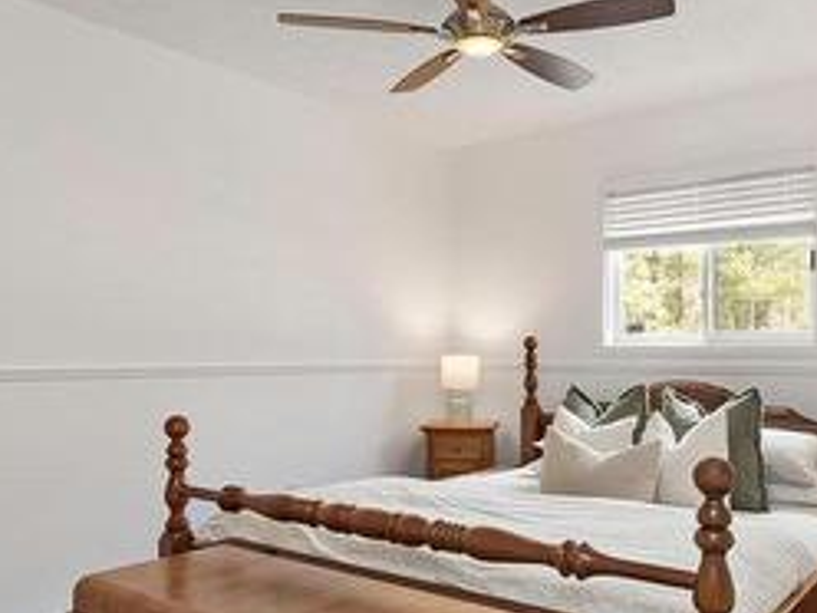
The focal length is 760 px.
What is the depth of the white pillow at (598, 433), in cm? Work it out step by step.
Opposite edges: (550, 425), (634, 437)
Real size ≈ 37.2 cm
Size in pixels = √((634 − 550)² + (437 − 425)²) = 85 px
Distance = focal length × real size / size in pixels = 760 × 37.2 / 85 = 332.6 cm
